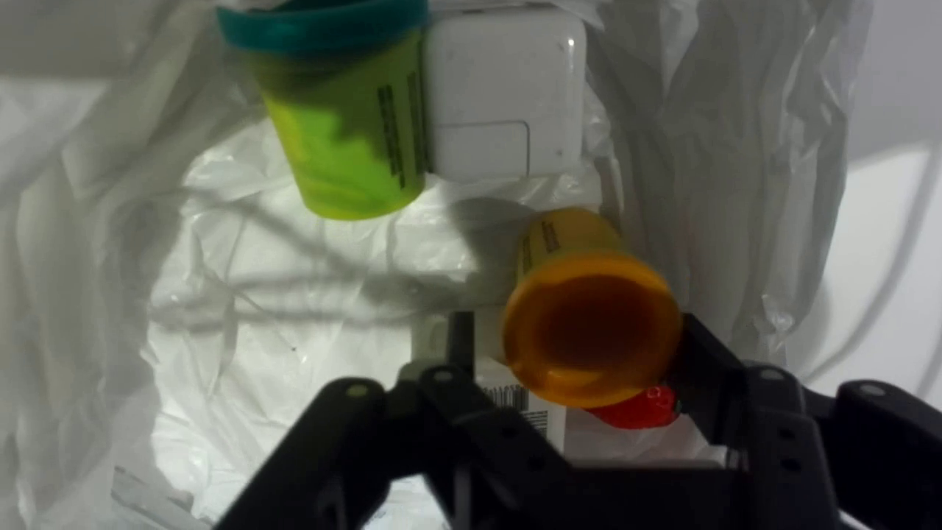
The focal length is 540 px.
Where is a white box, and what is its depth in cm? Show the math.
Location: (503, 89)
Edge pixels: (425, 96), (583, 92)
Apparent size = sqrt((583 - 425)**2 + (96 - 92)**2) = 158 px
Real size ~ 4.3 cm
Depth = focal length * real size / apparent size = 540 * 4.3 / 158 = 14.7 cm
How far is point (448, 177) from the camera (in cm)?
15.5
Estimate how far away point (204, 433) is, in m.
0.22
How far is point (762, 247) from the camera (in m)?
0.15
